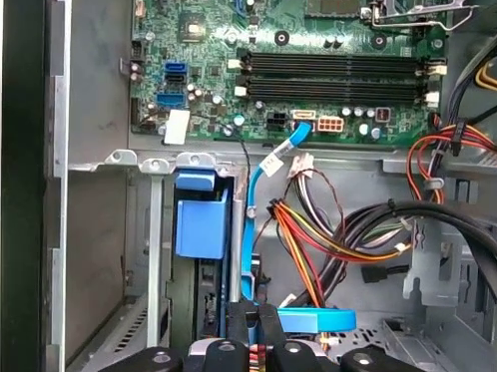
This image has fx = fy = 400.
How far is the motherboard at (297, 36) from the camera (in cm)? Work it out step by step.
True span ≈ 24.3 cm
Opposite edges: (133, 36), (446, 36)
Span in pixels = 446 - 133 = 313 px
Distance = focal length * true span / span in pixels = 400 * 24.3 / 313 = 31.1 cm
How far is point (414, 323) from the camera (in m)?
0.322
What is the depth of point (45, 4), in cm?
16.4
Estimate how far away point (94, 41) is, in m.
0.253
